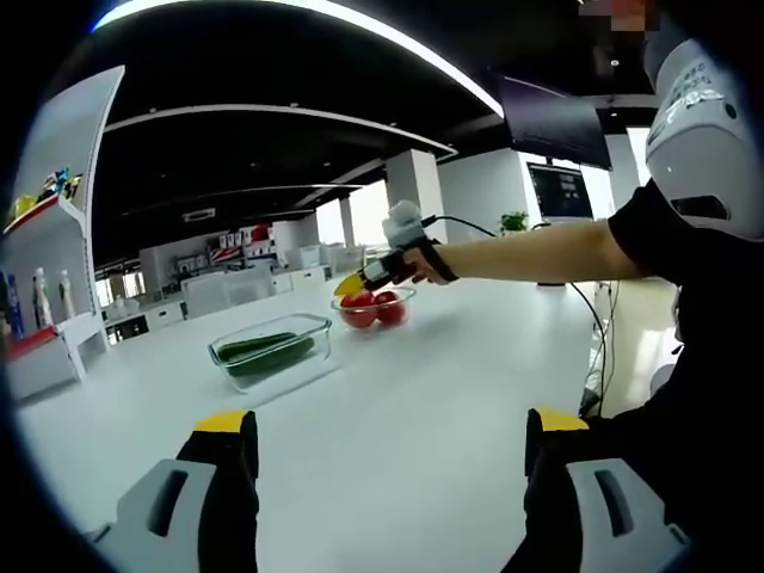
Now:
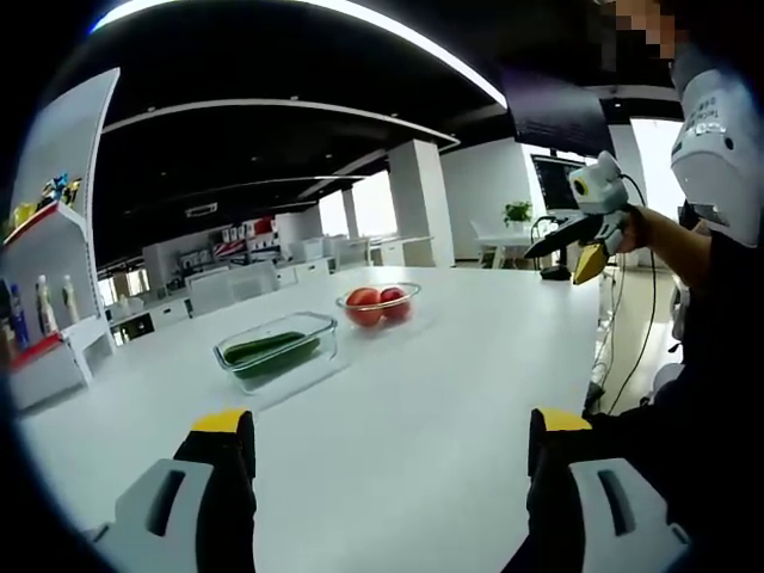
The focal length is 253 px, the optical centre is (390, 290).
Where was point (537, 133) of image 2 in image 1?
[534, 141]
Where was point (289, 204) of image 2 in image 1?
[287, 212]
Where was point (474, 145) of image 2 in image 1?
[471, 155]
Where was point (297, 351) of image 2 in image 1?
[291, 350]
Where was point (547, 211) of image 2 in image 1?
[542, 219]
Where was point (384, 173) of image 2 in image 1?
[382, 183]
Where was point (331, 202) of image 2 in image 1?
[328, 210]
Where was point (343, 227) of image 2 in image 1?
[339, 236]
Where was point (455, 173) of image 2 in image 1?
[452, 183]
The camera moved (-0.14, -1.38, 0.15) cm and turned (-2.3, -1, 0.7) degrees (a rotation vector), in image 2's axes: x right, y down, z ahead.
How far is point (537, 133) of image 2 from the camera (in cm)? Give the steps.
Same point in image 1: (534, 141)
Lens distortion: too large to triangulate
Estimated depth ≈ 62.1 cm
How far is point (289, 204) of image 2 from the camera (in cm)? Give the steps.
Same point in image 1: (287, 212)
Lens distortion: too large to triangulate
Estimated depth ≈ 594.1 cm
